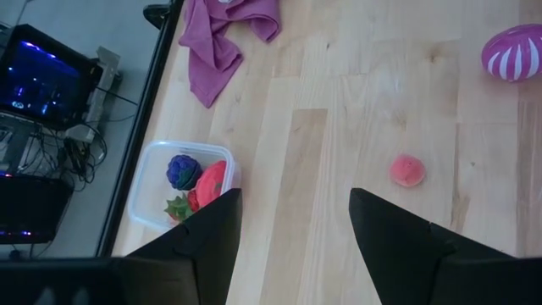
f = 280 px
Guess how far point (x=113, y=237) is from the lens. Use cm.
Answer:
About 47.6 cm
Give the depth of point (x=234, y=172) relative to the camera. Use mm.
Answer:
About 343 mm
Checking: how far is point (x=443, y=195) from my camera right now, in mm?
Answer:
About 266 mm
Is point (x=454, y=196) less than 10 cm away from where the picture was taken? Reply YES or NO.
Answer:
NO
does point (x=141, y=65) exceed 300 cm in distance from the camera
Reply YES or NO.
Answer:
NO
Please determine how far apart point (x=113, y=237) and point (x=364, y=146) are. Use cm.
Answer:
About 44.4 cm
